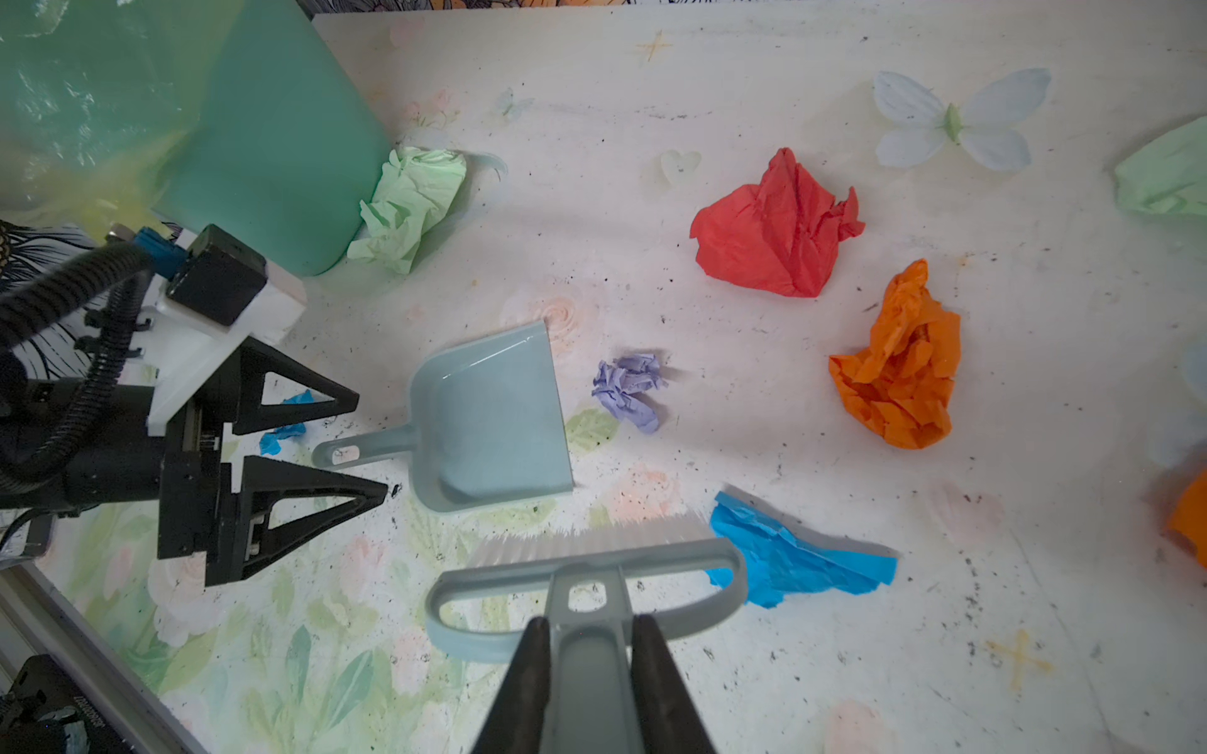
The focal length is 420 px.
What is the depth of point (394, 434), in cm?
31.6
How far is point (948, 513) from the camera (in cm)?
23.2
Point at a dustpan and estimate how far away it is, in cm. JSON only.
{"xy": [484, 435], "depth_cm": 32.5}
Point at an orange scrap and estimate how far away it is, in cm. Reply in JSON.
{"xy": [894, 383], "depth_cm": 23.7}
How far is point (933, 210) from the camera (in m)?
0.281
